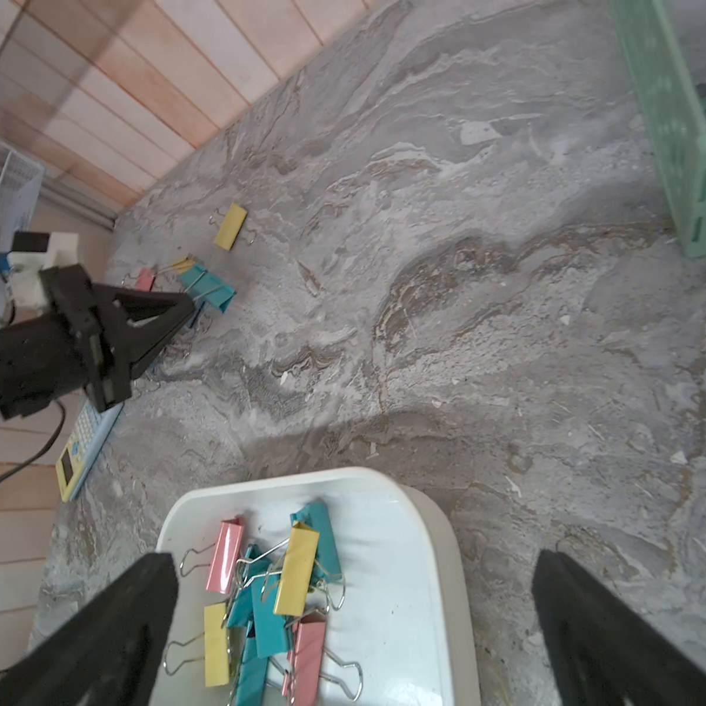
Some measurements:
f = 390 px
Operator: From fingertips to the pink clip at (221, 575), what's the distance (millimeters)? Format: JSON
Robot: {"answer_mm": 285}
Operator: From fingertips to the yellow clip at (303, 538), what's the distance (millimeters)? Format: JSON
Robot: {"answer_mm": 201}
